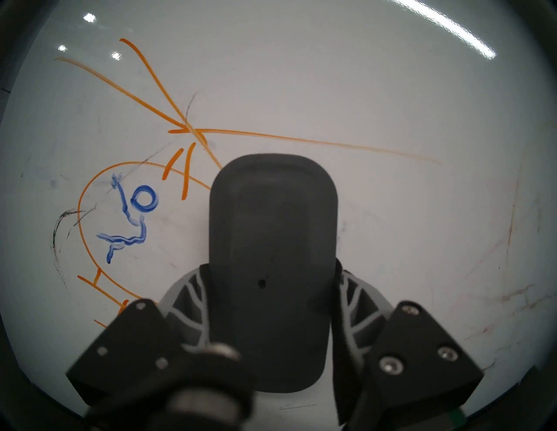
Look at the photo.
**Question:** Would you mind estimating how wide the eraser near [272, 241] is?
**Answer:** 2.4 inches

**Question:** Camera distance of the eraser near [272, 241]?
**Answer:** 3.7 inches

